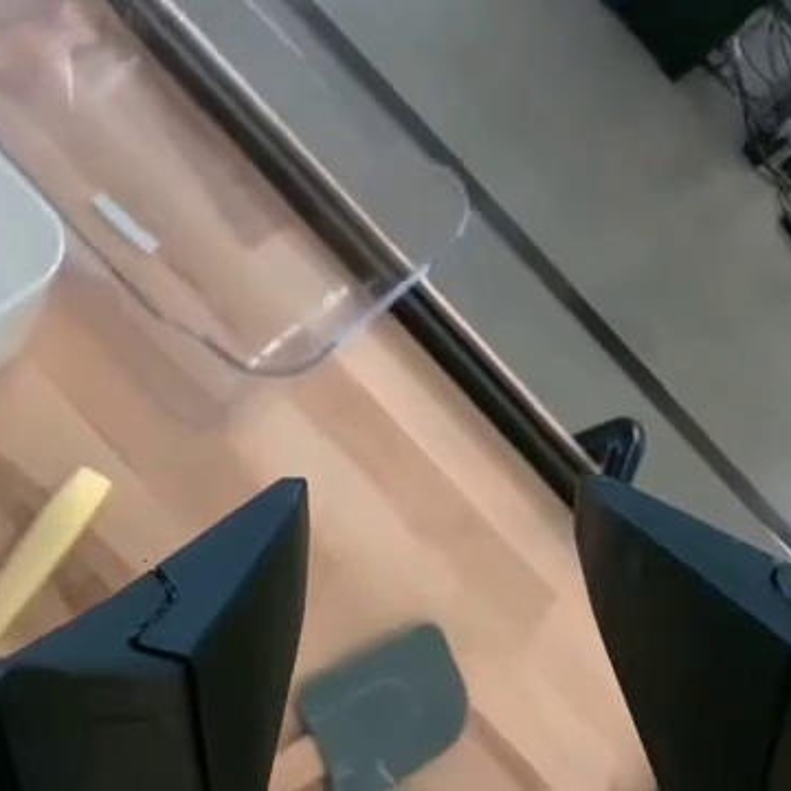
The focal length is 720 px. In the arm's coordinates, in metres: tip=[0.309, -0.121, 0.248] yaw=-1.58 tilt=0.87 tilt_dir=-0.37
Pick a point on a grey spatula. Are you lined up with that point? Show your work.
Grey spatula: at (383, 704)
Going straight down, the gripper lands at: (189, 655)
Offset right in the picture ≈ 0.097 m
Offset up in the picture ≈ -0.019 m
Picture right, in the arm's axes = (cos(yaw), sin(yaw)) = (cos(-1.58), sin(-1.58)) = (-0.009, -1.000)
Picture up, in the arm's axes = (-sin(yaw), cos(yaw)) = (1.000, -0.009)
Move = offset right × picture right + offset up × picture up = 0.097 × (-0.009, -1.000) + (-0.019) × (1.000, -0.009) = (-0.020, -0.097) m
Target = tip + move = (0.309, -0.121) + (-0.020, -0.097) = (0.289, -0.218) m
Distance to move = √((-0.020)² + (-0.097)²) = 0.099 m
Lined up (within 0.02 m)? 0.099 ≥ 0.02, so no
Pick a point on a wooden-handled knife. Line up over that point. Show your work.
Wooden-handled knife: at (31, 559)
Going straight down, the gripper lands at: (189, 655)
Offset right in the picture ≈ -0.073 m
Offset up in the picture ≈ 0.035 m
Picture right, in the arm's axes = (cos(yaw), sin(yaw)) = (cos(-1.58), sin(-1.58)) = (-0.009, -1.000)
Picture up, in the arm's axes = (-sin(yaw), cos(yaw)) = (1.000, -0.009)
Move = offset right × picture right + offset up × picture up = -0.073 × (-0.009, -1.000) + 0.035 × (1.000, -0.009) = (0.036, 0.073) m
Target = tip + move = (0.309, -0.121) + (0.036, 0.073) = (0.345, -0.048) m
Distance to move = √(0.036² + 0.073²) = 0.081 m
Lined up to begin with (within 0.02 m)? 0.081 ≥ 0.02, so no
